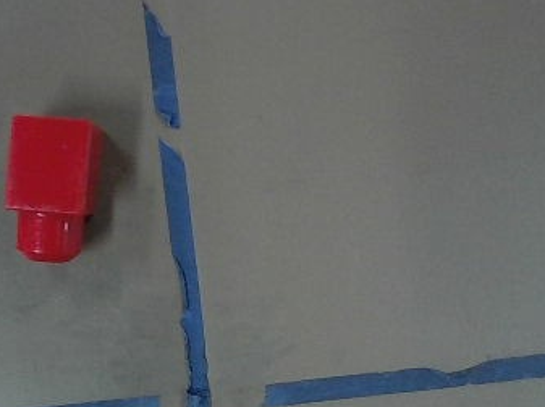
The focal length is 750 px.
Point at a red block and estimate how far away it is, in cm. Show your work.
Location: (55, 151)
Opposite edges: (46, 261), (58, 118)
Size in pixels = √((58 - 46)² + (261 - 118)²) = 144 px
Physical size ≈ 5.7 cm
Depth = focal length × physical size / size in pixels = 750 × 5.7 / 144 = 29.7 cm
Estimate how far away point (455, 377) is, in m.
0.329
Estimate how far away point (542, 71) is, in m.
0.320
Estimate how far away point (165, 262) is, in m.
0.326
